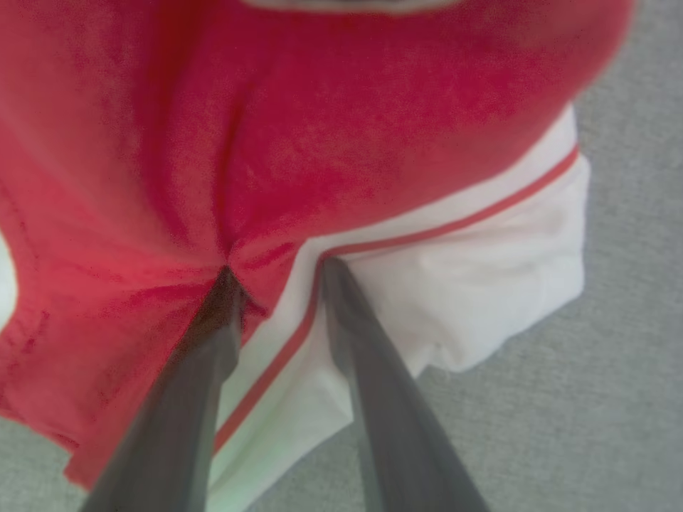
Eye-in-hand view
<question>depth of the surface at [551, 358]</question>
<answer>It's about 109 mm away.</answer>
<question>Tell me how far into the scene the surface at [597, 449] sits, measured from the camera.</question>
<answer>117 mm.</answer>
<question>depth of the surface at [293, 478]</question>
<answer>Maybe 108 mm.</answer>
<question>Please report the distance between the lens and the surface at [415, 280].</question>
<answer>Looks like 101 mm.</answer>
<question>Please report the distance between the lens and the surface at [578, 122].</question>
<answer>Somewhere near 99 mm.</answer>
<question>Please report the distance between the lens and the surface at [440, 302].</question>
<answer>About 100 mm.</answer>
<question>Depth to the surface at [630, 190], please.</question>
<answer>Maybe 104 mm.</answer>
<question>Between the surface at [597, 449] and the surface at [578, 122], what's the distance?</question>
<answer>Approximately 101 mm.</answer>
